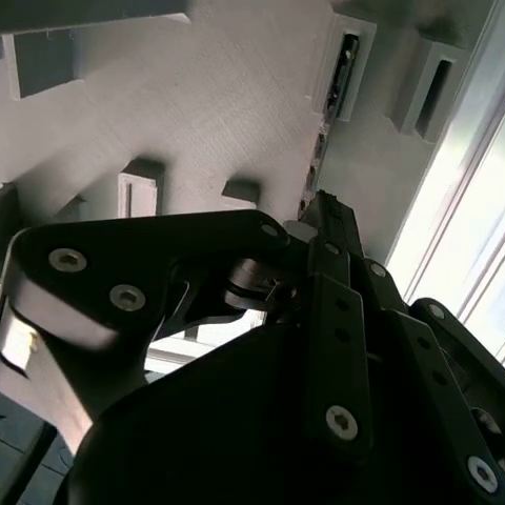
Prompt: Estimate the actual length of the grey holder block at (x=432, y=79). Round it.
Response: 4 cm

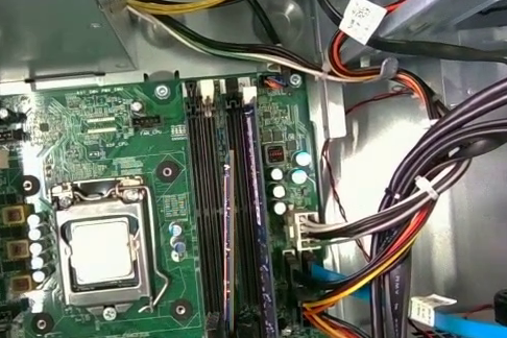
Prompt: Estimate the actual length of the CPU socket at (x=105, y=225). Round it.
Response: 7 cm

